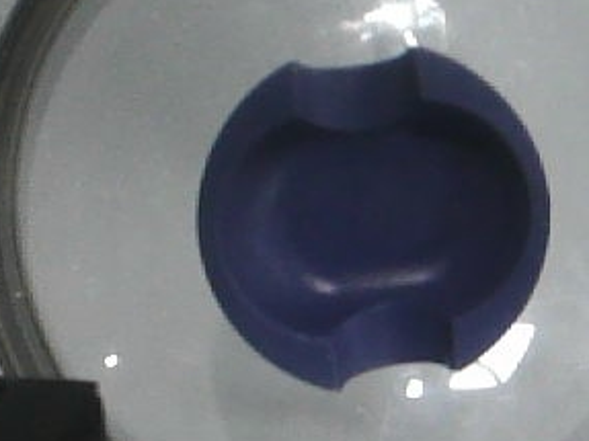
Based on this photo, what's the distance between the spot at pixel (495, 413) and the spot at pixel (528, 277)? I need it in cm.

about 6.8 centimeters

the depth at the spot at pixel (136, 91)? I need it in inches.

about 9.2 inches

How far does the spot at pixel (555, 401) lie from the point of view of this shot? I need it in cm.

about 23.1 centimeters

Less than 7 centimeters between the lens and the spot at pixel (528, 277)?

no

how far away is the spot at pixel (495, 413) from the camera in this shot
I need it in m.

about 0.232 meters

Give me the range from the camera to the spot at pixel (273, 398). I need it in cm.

about 23.4 centimeters

